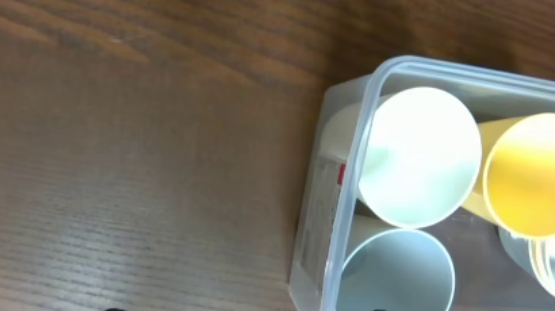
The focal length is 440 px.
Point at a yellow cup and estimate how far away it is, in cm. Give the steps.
Position in the image: (532, 195)
Endpoints: (523, 235), (548, 113)
Apparent size = √((548 − 523)² + (235 − 113)²) = 125 px
Physical size ≈ 7.3 cm
Distance from the camera = focal length × physical size / apparent size = 440 × 7.3 / 125 = 25.7 cm
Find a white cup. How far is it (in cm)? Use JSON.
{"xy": [397, 271], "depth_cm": 29.6}
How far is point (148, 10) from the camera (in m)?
0.287
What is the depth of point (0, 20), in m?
0.272
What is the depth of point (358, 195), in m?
0.247
